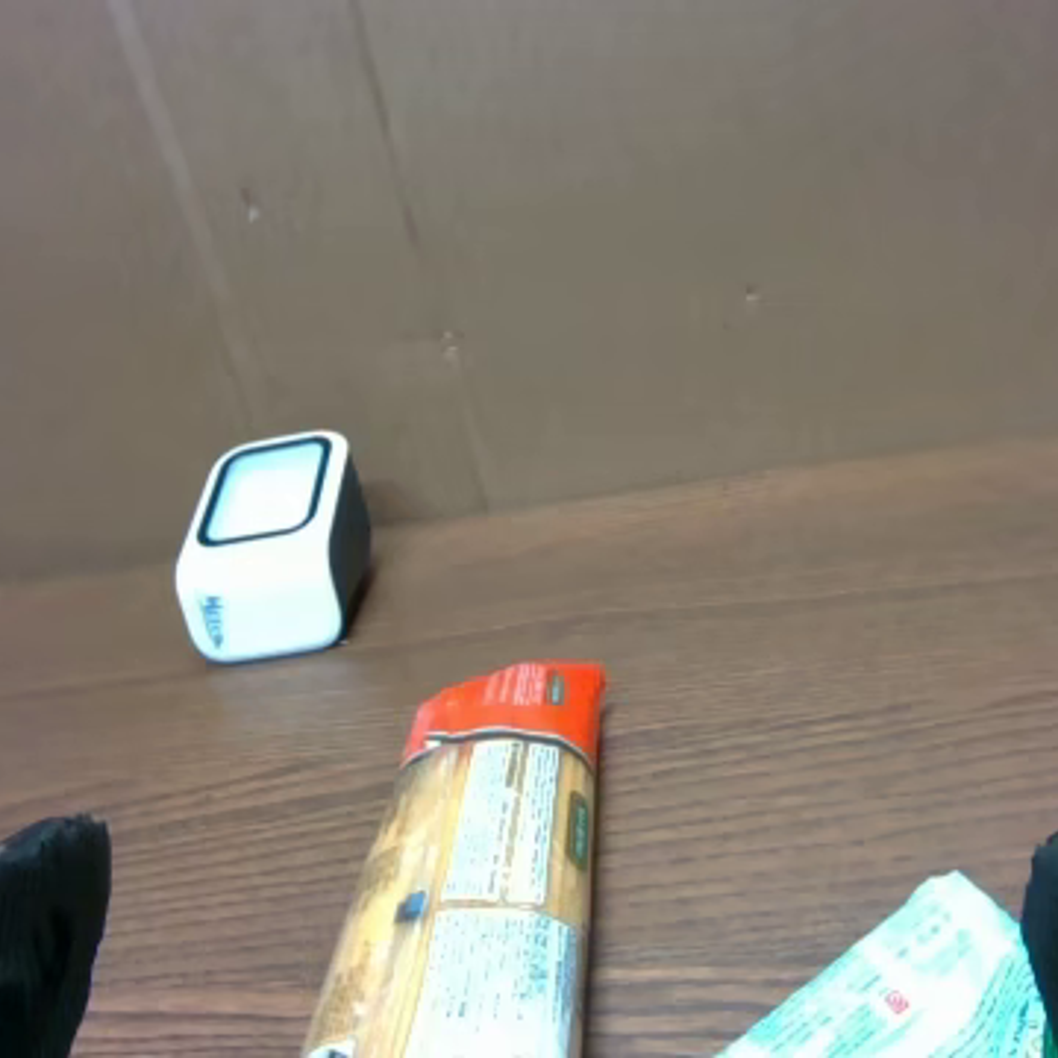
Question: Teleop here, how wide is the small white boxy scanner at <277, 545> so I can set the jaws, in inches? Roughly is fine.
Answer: 4 inches

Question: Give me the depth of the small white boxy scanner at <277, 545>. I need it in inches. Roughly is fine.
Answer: 20 inches

